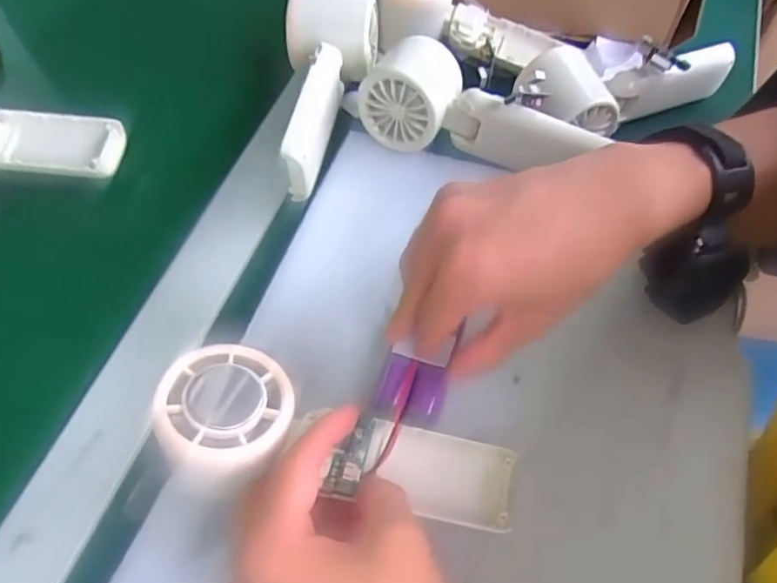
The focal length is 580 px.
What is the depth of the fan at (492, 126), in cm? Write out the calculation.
Endpoints: (357, 93), (609, 141)
Real span ≈ 16.9 cm
Span in the image = √((609 − 357)² + (141 − 93)²) = 257 px
Distance from the camera = focal length × real span / span in the image = 580 × 16.9 / 257 = 38.1 cm
